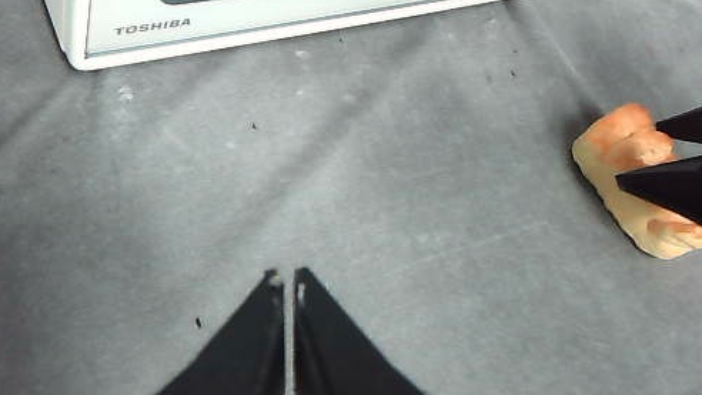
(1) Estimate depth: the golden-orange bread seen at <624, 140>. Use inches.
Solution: The golden-orange bread seen at <624, 140> sits about 16.7 in away.
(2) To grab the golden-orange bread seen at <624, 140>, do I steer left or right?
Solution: Should be right.
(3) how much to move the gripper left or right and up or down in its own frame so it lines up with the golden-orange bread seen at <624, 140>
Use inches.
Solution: To center the golden-orange bread seen at <624, 140> on the tool axis, the gripper moves 8.6 in right and 3.2 in down.
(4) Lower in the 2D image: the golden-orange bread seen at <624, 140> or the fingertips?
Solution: In the 2D image, the fingertips appear lower than the golden-orange bread seen at <624, 140>.
